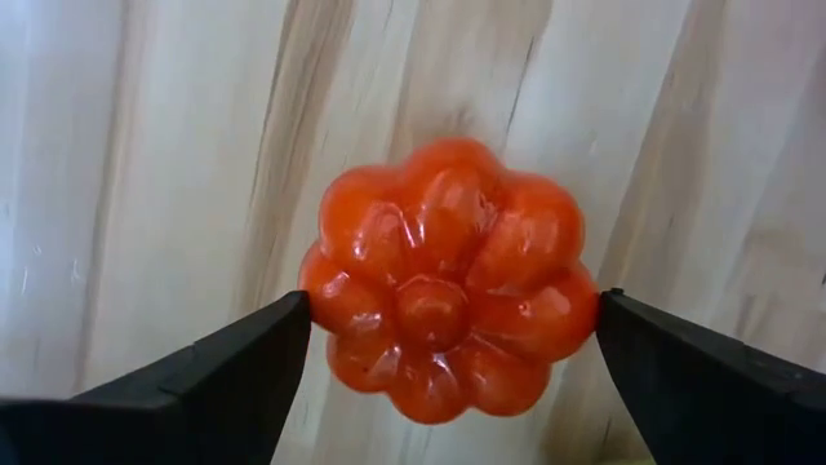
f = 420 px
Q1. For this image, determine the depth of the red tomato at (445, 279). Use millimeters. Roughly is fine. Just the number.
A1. 99

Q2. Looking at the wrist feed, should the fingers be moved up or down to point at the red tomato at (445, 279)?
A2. up

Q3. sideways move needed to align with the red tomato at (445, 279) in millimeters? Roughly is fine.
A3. left 3

